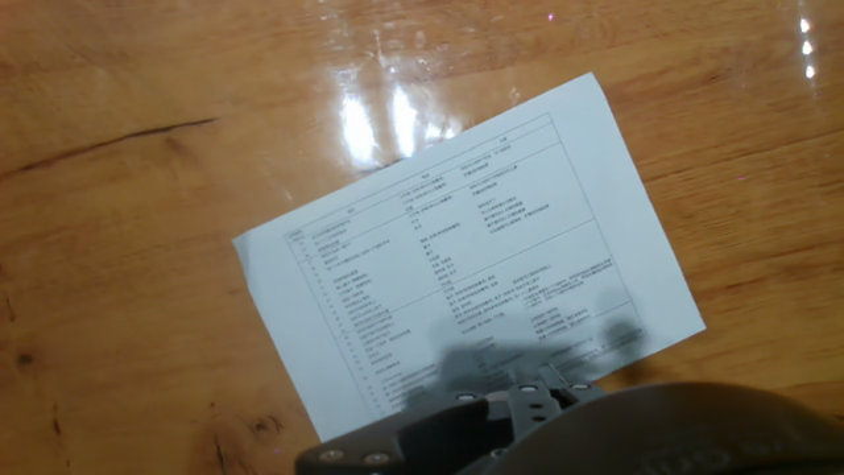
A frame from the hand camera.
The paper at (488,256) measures 17.4 centimetres across.
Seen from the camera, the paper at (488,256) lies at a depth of 44.9 centimetres.
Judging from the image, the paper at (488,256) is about 29.8 centimetres long.
